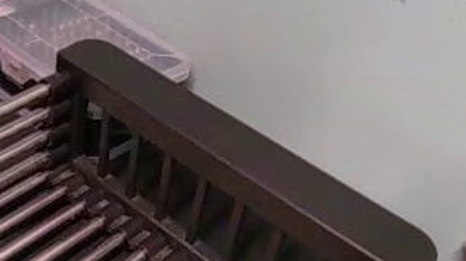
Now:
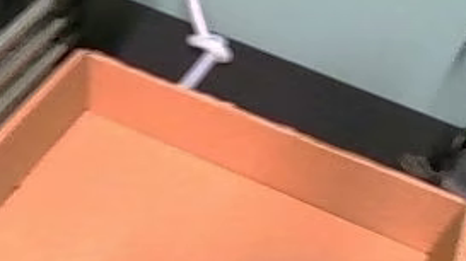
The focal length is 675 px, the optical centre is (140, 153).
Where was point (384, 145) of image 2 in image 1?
out of view
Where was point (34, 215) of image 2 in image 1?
out of view
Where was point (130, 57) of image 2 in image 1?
out of view
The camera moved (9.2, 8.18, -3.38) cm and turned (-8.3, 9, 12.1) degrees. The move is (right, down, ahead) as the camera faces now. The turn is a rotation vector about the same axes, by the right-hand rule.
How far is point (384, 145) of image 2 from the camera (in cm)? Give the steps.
In image 1: out of view, so can't triangulate
Estimated depth ~ 35.9 cm
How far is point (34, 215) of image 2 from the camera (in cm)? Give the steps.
In image 1: out of view, so can't triangulate
Estimated depth ~ 31.6 cm
